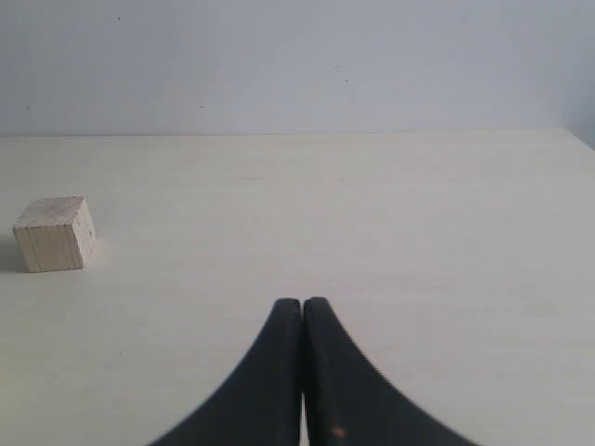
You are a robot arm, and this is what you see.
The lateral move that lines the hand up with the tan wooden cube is 209 mm to the left.
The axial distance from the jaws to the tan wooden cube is 270 mm.
